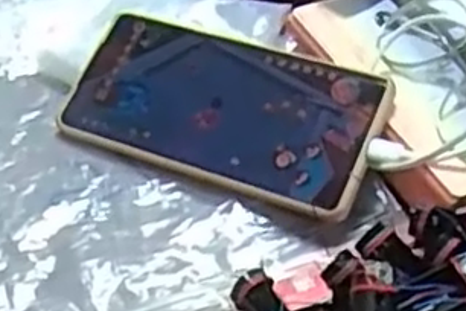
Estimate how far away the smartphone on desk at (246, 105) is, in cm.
45.5
